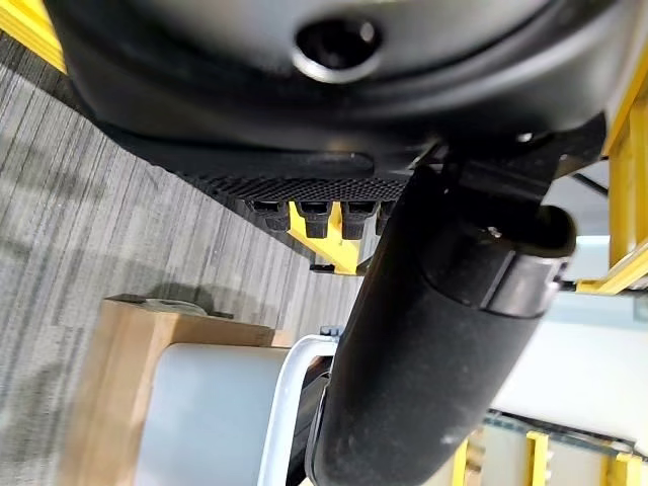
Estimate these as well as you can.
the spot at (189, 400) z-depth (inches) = 19.1
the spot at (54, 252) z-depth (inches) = 22.3
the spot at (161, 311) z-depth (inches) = 22.4
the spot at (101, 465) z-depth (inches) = 20.7
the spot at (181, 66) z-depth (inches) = 1.9
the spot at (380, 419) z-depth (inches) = 3.1
